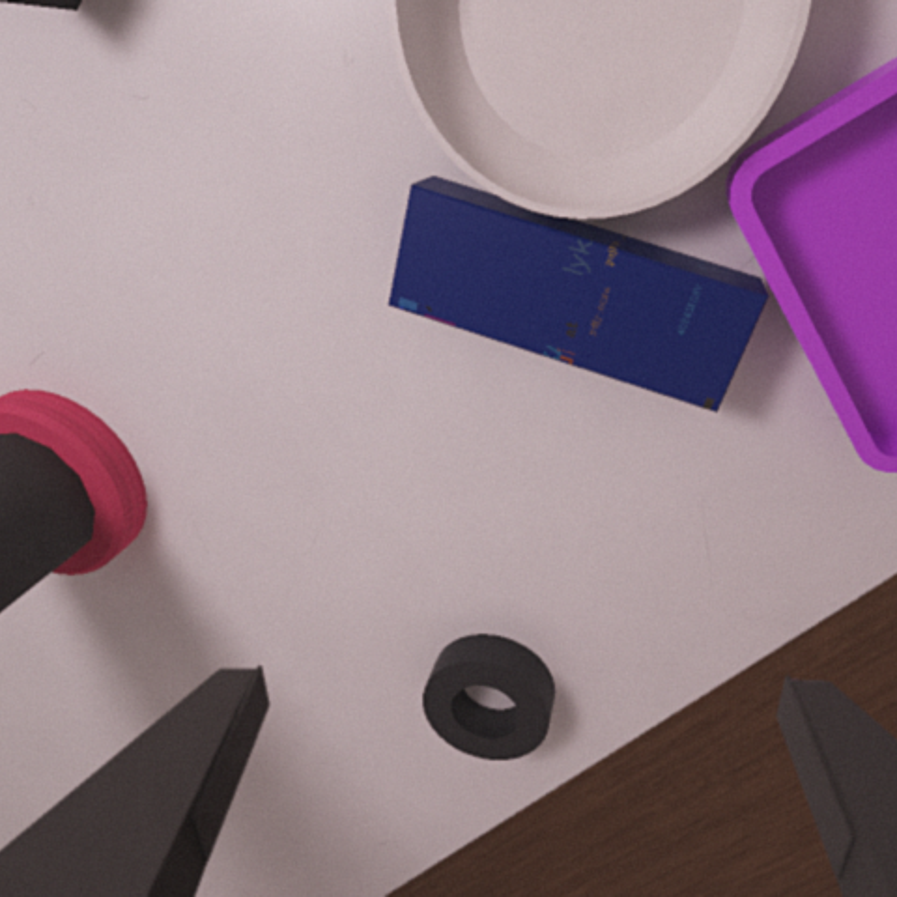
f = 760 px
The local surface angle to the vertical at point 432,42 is 37°.
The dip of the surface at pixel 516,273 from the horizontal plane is 0°.
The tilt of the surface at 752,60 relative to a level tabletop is 48°.
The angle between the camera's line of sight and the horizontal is 60°.
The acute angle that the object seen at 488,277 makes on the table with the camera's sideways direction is 13°.
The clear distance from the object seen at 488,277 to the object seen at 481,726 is 14.6 centimeters.
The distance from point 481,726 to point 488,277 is 21.8 centimeters.
